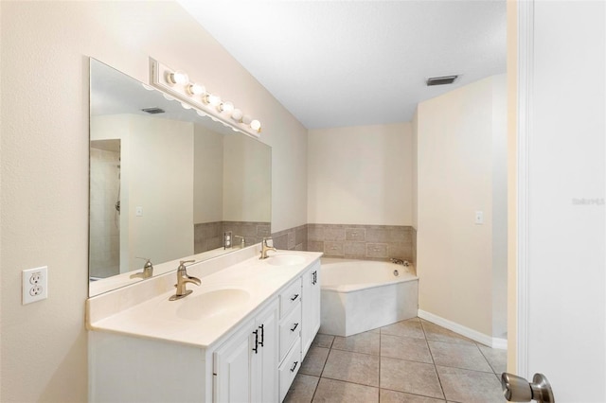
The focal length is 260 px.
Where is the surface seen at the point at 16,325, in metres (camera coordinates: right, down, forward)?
(-0.93, 0.40, 0.85)

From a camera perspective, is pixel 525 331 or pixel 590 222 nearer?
pixel 590 222

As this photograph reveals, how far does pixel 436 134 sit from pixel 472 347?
2144mm

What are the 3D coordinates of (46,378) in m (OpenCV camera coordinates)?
(-0.91, 0.63, 0.93)

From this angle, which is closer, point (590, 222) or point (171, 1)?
point (590, 222)

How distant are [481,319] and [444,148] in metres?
1.73

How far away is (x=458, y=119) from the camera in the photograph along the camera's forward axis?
267 cm

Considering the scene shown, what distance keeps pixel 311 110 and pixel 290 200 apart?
3.75ft

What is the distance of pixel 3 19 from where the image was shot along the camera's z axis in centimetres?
82

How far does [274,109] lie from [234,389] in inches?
98.1

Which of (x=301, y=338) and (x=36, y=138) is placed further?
(x=301, y=338)

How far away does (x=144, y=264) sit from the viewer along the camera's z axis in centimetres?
135

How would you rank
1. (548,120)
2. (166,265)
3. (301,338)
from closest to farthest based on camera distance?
(548,120)
(166,265)
(301,338)

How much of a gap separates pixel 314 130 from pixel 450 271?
263 cm

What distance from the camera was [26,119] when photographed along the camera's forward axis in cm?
88

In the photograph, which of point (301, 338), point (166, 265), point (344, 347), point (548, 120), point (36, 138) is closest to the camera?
point (548, 120)

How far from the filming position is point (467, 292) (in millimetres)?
2615

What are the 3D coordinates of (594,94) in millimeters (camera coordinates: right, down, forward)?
(441, -163, 398)

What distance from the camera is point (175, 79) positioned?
1.45m

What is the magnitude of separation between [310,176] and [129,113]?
296cm

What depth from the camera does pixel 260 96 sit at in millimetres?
2521

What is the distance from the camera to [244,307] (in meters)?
1.21

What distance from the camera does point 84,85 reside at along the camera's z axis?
106 cm
